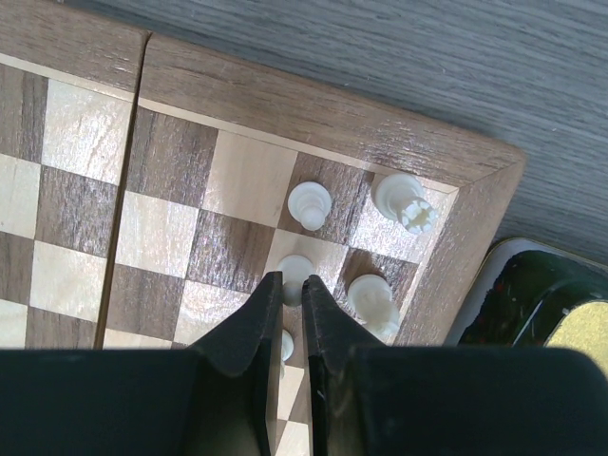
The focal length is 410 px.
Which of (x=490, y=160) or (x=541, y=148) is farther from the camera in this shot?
(x=541, y=148)

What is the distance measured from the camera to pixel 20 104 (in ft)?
0.458

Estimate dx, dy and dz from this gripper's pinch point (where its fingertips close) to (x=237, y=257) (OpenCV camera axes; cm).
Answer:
(-2.2, -0.8, 1.3)

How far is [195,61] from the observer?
13.7 centimetres

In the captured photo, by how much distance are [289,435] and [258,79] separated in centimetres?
16.0

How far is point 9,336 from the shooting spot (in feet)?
0.561

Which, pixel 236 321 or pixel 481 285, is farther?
pixel 481 285

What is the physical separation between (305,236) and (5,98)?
116 mm

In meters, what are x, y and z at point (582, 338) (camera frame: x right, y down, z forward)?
(0.142, 0.056, 0.208)

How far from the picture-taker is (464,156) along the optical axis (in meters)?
0.152

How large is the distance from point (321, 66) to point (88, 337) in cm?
14.8

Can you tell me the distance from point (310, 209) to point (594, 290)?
0.103 m

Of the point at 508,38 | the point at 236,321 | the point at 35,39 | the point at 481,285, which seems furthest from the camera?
the point at 481,285

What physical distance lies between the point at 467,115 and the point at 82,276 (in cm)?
17.1

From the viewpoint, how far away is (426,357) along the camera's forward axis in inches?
1.32

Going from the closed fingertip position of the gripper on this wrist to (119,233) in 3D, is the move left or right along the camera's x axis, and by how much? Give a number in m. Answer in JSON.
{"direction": "left", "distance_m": 0.066}

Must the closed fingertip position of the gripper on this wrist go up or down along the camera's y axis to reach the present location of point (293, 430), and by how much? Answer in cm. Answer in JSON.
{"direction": "down", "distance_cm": 7.7}

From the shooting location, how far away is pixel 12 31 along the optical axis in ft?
0.434

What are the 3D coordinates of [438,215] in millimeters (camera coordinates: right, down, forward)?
(52, -5, 160)

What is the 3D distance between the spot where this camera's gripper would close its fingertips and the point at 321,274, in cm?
2.1

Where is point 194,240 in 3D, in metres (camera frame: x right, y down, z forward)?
(-0.043, 0.005, 0.159)

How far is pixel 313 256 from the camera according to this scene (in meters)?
0.164

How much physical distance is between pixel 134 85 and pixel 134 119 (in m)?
0.012

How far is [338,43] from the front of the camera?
0.528 ft

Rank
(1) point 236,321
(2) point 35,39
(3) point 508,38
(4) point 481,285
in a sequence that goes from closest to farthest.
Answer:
1. (1) point 236,321
2. (2) point 35,39
3. (3) point 508,38
4. (4) point 481,285

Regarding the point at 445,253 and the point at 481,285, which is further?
the point at 481,285

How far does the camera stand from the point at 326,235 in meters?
0.161
